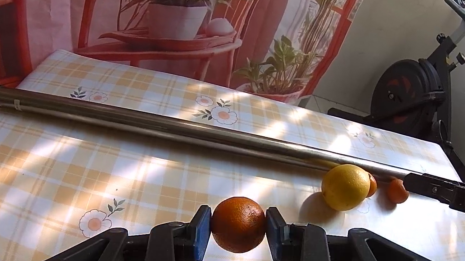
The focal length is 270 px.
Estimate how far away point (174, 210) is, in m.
0.253
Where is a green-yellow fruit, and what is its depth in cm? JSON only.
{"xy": [346, 183], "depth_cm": 28.3}
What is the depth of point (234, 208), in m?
0.137
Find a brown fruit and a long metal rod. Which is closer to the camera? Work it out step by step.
Brown fruit: at (238, 220), depth ≈ 13.2 cm
Long metal rod: at (151, 125), depth ≈ 29.4 cm
Comparison: 13.2 < 29.4
Answer: brown fruit
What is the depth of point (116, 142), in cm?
28.7
